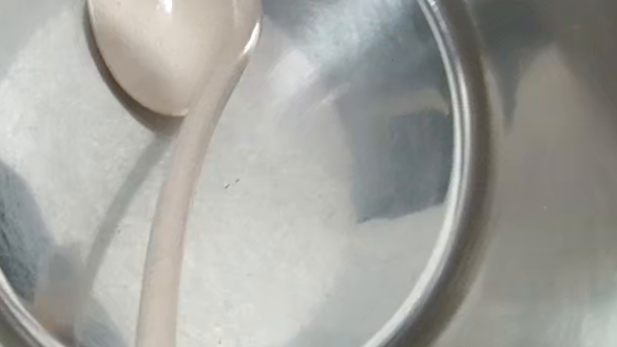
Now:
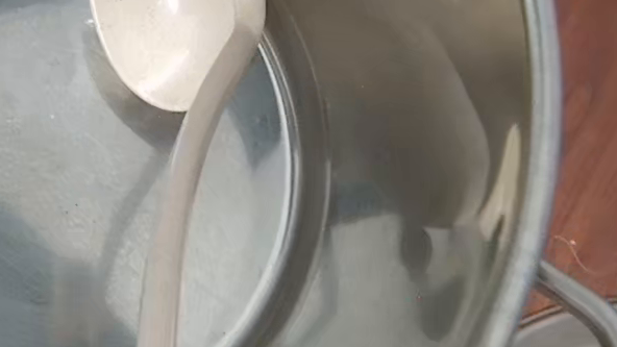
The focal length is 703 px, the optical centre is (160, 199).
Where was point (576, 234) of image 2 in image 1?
out of view
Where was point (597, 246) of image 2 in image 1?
out of view
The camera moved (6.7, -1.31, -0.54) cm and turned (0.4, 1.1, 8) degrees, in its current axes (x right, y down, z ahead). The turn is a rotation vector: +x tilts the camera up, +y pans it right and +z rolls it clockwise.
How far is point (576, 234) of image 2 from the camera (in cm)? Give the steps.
Same point in image 1: out of view, so can't triangulate
Depth by eye ≈ 35.3 cm
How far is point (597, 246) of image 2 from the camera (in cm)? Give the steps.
Same point in image 1: out of view, so can't triangulate
Depth by eye ≈ 35.4 cm
